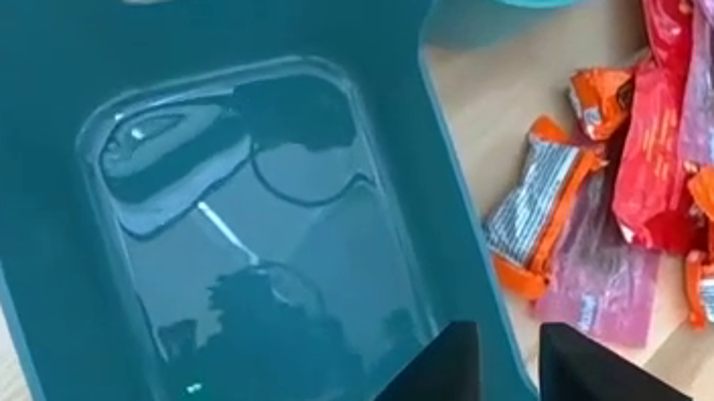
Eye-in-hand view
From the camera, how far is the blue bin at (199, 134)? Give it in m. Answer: ~0.257 metres
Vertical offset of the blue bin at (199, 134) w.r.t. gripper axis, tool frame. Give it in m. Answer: up by 0.006 metres
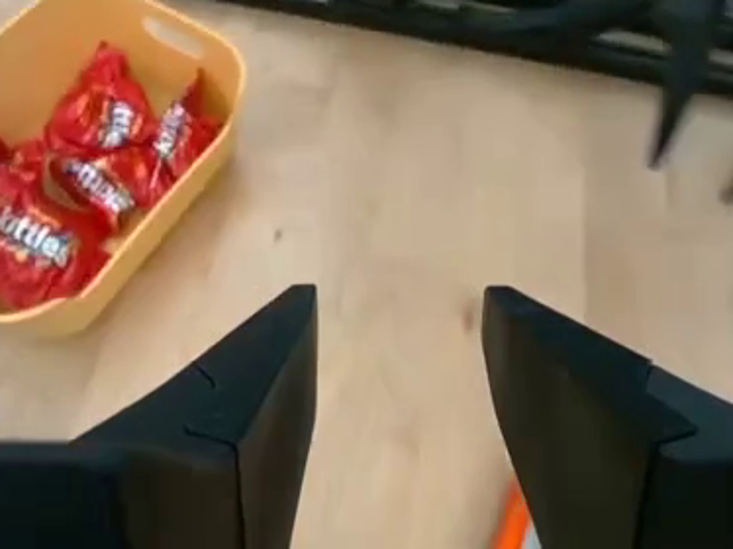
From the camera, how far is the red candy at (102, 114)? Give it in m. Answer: ~0.391 metres
